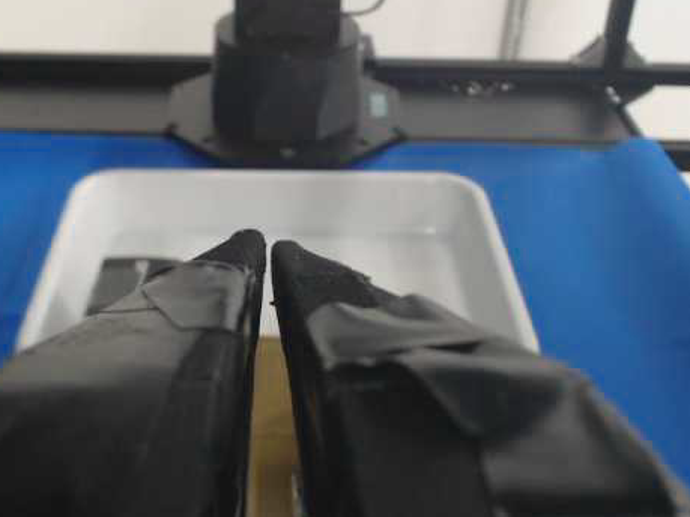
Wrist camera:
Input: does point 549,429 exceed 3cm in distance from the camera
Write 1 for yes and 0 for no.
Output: 1
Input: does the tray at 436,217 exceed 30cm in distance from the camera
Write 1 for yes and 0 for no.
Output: 1
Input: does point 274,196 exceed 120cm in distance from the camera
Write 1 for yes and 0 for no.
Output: 0
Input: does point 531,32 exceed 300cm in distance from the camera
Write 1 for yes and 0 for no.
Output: 0
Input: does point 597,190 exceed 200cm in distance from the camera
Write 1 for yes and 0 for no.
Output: 0
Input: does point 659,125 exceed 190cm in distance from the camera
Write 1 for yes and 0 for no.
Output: 0
